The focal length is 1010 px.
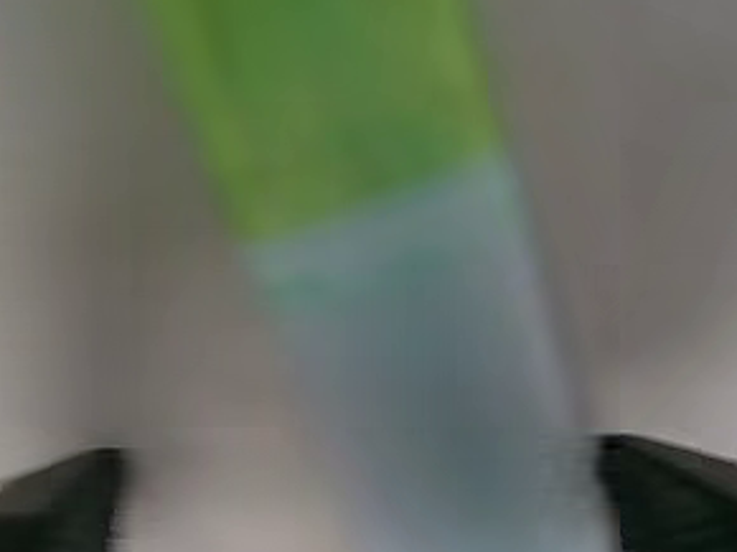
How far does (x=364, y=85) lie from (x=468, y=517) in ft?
0.150

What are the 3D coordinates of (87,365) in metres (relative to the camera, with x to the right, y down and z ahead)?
(-0.029, 0.009, 0.100)

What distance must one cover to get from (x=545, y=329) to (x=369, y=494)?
25mm

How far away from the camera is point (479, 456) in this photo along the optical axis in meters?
0.103

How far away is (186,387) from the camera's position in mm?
101

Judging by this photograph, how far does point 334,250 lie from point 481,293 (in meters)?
0.015

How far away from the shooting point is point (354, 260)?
0.095 m

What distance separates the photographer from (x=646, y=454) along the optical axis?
90mm

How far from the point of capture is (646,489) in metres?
0.090

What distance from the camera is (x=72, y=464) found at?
0.089 meters

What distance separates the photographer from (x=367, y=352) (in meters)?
0.099

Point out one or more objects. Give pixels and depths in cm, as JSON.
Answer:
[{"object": "green highlighter", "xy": [359, 286], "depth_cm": 9.6}]

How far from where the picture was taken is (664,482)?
0.289 ft

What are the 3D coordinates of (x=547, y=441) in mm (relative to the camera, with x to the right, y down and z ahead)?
(18, 17, 104)

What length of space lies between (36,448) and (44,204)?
2.6 cm
